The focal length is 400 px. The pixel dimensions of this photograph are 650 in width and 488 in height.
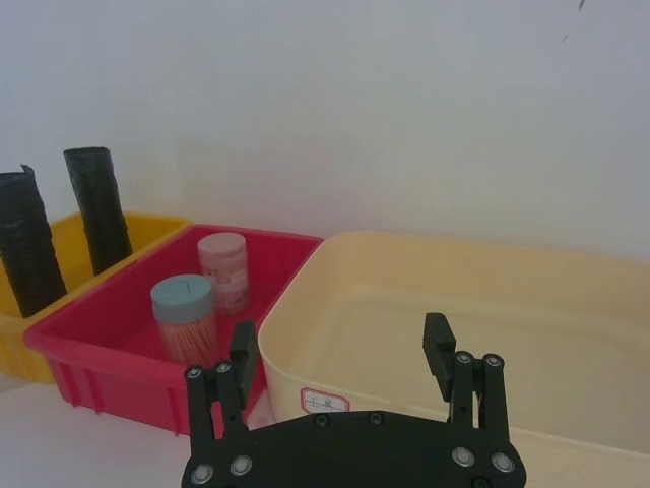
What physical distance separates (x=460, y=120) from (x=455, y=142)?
2.3cm

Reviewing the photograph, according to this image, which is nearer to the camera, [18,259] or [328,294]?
[18,259]

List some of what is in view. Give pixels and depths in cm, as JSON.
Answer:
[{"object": "rolls", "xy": [99, 210], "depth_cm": 43.6}]

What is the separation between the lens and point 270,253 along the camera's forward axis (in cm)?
46.1

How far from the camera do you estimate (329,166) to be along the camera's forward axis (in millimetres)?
477

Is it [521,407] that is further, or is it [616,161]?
[616,161]

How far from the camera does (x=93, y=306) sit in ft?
1.140

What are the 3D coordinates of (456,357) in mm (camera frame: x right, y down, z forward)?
(48, 42, 148)

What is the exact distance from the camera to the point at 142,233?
515mm

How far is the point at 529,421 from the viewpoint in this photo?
311 mm

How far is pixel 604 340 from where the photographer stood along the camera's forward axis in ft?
1.269

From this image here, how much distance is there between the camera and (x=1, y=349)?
33.1 cm

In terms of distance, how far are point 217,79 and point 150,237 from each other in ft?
0.703

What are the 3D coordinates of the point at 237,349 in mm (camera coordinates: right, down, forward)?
(-35, 41, 157)

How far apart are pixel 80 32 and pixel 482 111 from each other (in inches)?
19.71

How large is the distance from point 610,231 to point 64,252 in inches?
24.93

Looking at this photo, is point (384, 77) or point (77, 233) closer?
point (384, 77)

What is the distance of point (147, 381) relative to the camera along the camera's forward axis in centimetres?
26.2
